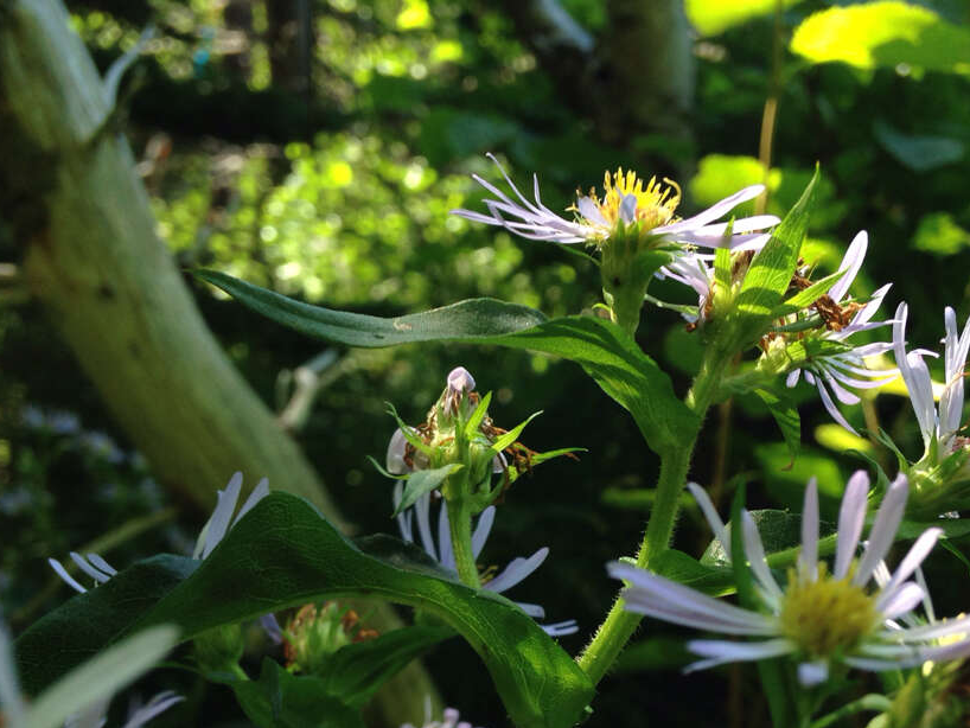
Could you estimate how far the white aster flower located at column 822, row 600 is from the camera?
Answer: 0.11 metres, roughly.
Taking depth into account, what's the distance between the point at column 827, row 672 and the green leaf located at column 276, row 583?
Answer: Just about 0.04 metres.
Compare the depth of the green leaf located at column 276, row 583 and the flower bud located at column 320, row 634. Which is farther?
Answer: I think the flower bud.
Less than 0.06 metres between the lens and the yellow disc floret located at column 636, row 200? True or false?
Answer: false
